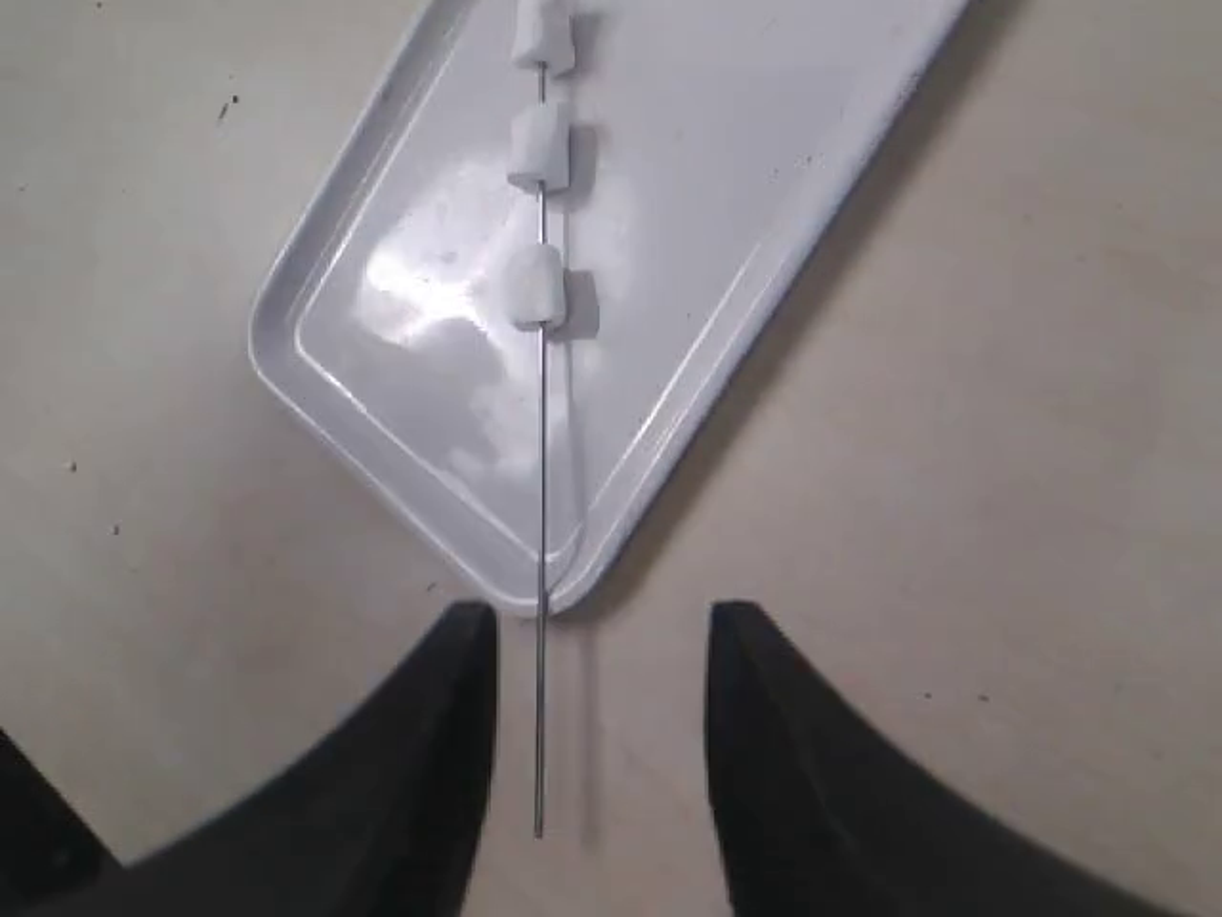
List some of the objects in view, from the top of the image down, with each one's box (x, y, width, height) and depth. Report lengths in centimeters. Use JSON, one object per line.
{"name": "white tray", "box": [250, 0, 716, 613], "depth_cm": 30.1}
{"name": "white marshmallow", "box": [508, 101, 63, 92], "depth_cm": 33.5}
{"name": "white marshmallow", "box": [504, 243, 63, 88], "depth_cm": 32.2}

